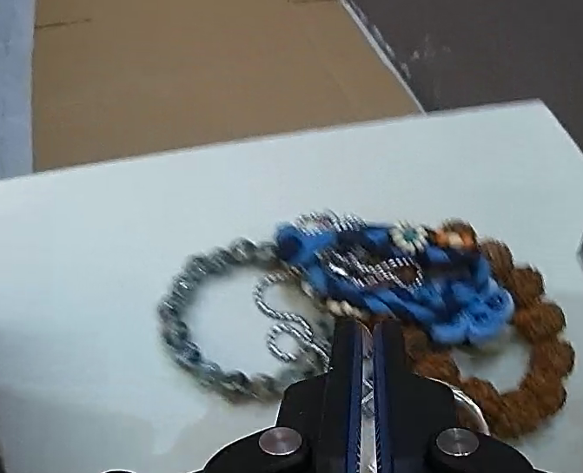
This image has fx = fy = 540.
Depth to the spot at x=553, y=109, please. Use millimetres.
675 millimetres
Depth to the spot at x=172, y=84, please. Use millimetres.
885 millimetres
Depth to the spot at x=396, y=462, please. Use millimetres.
84 millimetres
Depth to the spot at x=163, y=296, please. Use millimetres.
194 millimetres
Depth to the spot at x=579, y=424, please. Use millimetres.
187 millimetres
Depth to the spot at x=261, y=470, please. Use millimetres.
78 millimetres
